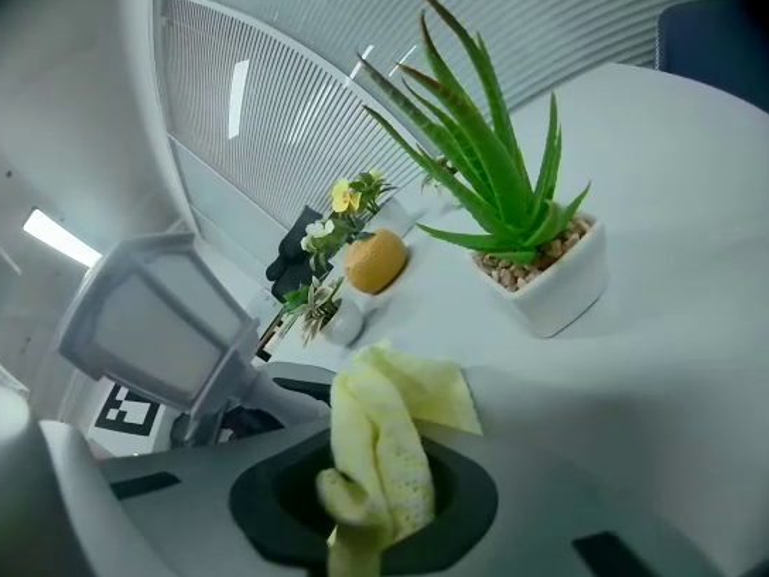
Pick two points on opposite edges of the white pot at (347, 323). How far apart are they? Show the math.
Physical span ~ 5.3 cm
Opposite edges: (333, 343), (356, 306)
Span in the image = sqrt((356 - 333)**2 + (343 - 306)**2) = 44 px
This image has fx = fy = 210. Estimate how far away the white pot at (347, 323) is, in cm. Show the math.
Depth = focal length * physical span / span in the image = 210 * 5.3 / 44 = 25.3 cm
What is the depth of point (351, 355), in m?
0.250
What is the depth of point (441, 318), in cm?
17.2
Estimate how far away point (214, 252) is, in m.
3.045
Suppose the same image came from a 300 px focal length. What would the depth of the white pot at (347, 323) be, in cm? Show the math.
Depth = focal length * physical span / span in the image = 300 * 5.3 / 44 = 36.1 cm
